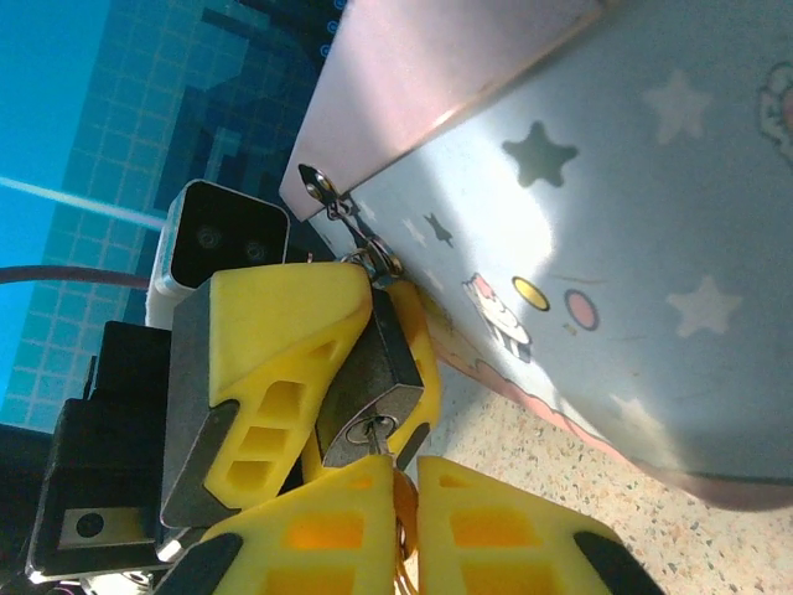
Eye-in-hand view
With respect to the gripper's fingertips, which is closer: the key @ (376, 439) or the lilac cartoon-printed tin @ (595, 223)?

The key

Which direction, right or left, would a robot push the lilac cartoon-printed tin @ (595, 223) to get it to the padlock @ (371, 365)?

Left

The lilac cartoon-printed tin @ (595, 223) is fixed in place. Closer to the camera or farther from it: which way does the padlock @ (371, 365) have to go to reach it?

Closer

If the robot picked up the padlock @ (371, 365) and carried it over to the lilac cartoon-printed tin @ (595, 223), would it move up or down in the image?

Up

